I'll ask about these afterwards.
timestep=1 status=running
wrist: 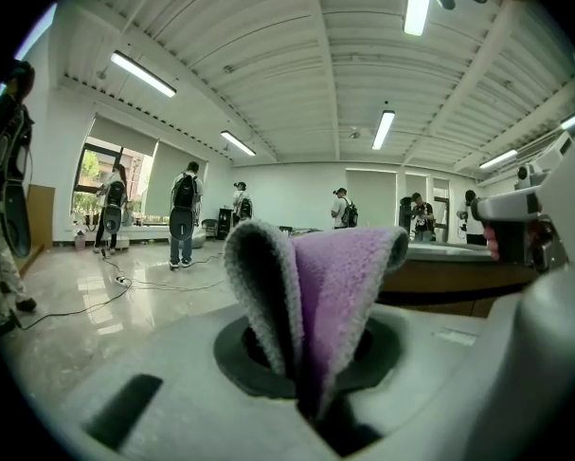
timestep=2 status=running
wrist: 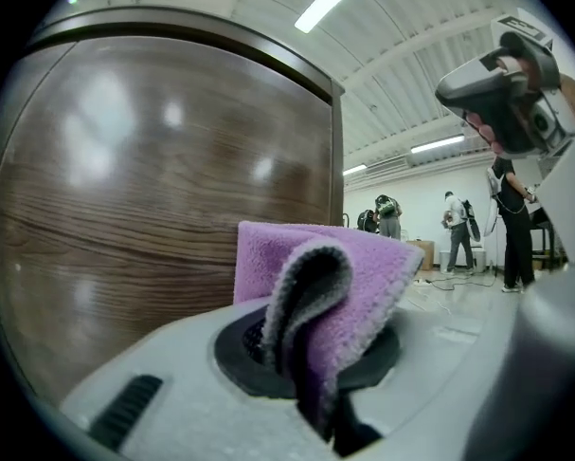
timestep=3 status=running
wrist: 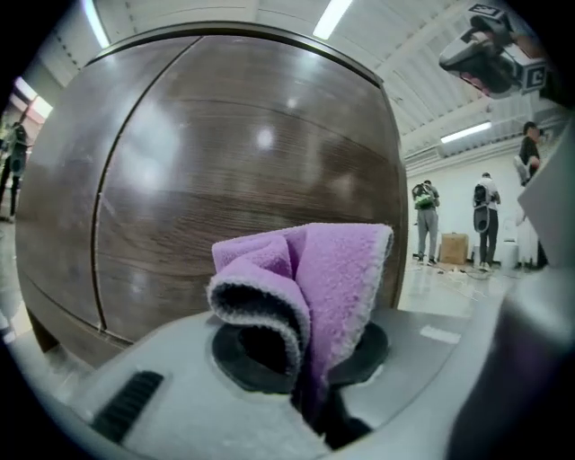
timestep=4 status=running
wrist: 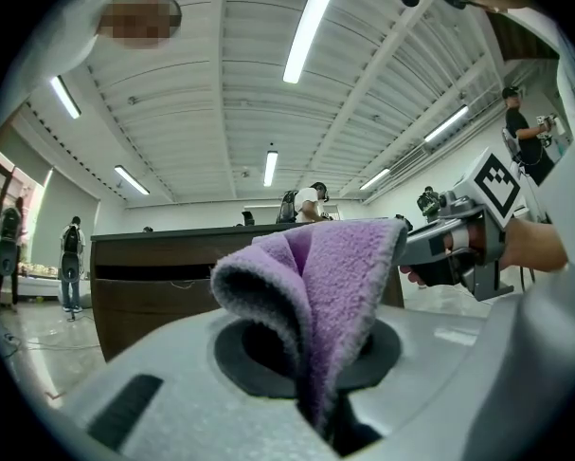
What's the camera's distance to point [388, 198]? around 14.5 ft
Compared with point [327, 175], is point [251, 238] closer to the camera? yes
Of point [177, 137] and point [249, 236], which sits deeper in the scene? point [177, 137]
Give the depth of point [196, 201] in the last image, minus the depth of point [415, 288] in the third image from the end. 8.5 ft
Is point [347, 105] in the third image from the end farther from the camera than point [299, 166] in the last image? no
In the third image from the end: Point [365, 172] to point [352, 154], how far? around 3.4 ft
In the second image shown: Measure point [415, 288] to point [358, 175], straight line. around 13.5 ft
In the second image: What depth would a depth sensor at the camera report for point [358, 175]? around 14.1 ft
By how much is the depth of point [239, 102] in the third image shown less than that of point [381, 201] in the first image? 9.9 ft
